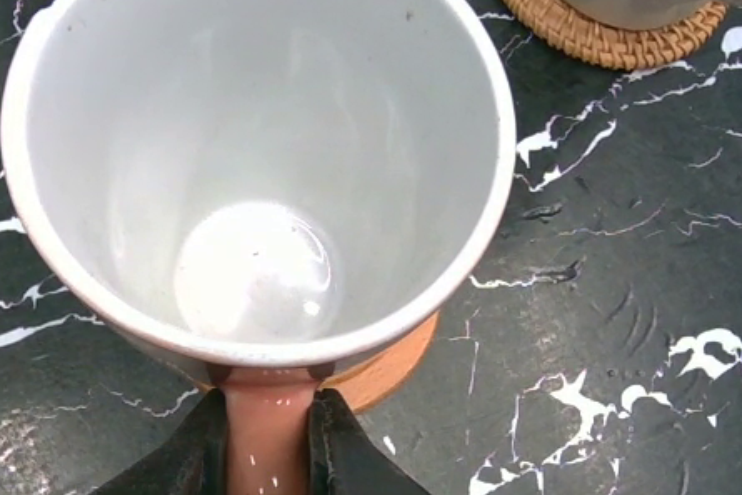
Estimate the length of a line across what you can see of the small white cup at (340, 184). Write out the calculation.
Physical span ≈ 7.4 cm
Endpoints: (107, 321), (507, 87)
Apparent span = sqrt((507 - 107)^2 + (321 - 87)^2) = 463 px
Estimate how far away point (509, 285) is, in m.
0.236
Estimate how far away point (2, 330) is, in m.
0.213
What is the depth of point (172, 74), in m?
0.139
